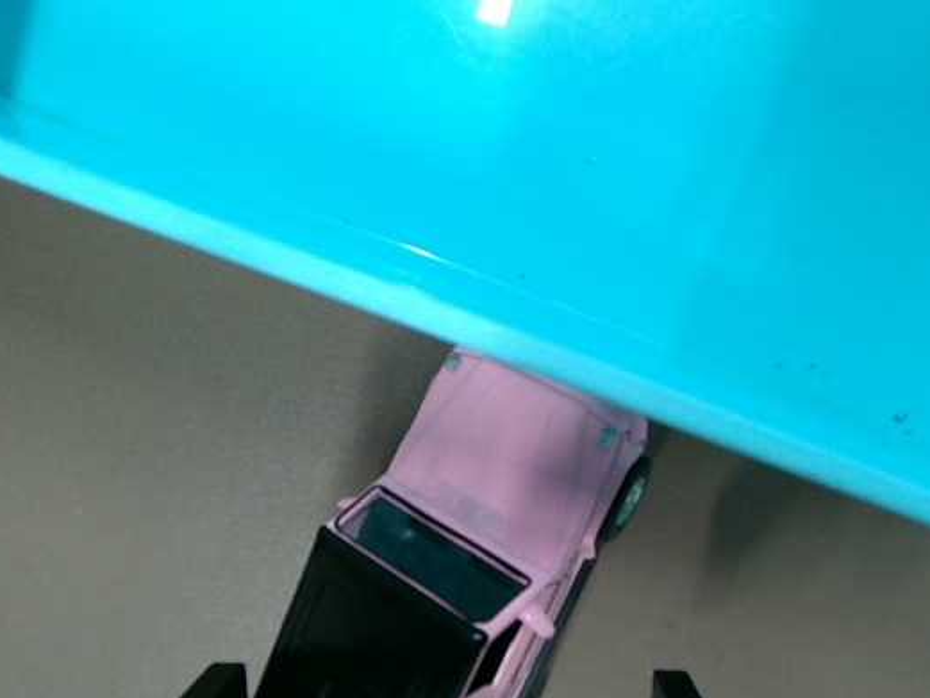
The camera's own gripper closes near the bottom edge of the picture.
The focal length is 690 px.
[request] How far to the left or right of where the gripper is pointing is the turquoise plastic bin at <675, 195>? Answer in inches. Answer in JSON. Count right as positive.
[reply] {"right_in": 2.1}
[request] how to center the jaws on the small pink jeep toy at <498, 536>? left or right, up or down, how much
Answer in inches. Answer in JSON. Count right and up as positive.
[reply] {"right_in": 0.4, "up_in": 1.6}
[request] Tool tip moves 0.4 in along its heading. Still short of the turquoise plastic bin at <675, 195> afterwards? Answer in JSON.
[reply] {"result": true}
